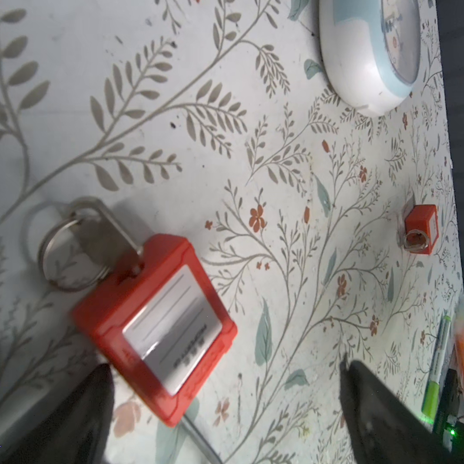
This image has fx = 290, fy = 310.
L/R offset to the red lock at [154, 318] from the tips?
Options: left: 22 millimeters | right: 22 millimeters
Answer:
left: 22 millimeters
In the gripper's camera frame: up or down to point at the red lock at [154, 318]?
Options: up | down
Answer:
up
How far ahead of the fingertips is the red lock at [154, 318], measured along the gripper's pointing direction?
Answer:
6 millimeters
